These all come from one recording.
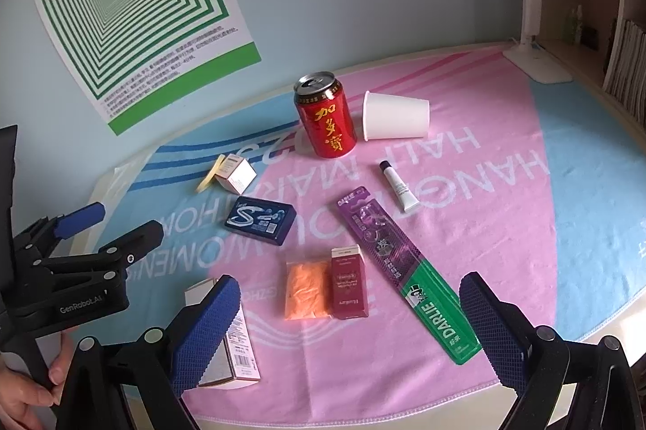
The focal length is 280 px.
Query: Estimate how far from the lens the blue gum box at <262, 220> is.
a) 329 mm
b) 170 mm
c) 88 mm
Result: a
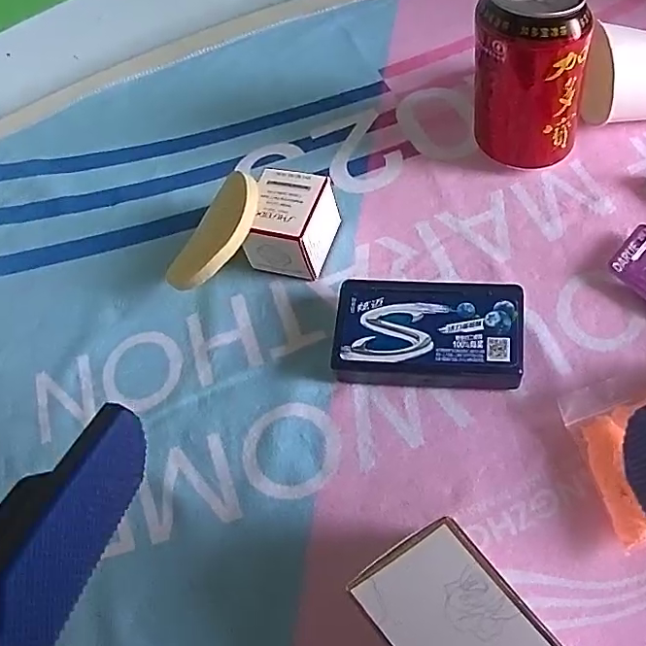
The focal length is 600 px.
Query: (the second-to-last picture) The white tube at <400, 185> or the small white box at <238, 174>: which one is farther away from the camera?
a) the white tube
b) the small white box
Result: b
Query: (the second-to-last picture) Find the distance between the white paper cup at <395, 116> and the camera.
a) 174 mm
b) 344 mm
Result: b
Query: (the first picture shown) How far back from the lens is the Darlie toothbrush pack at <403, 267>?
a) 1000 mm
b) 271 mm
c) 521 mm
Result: b
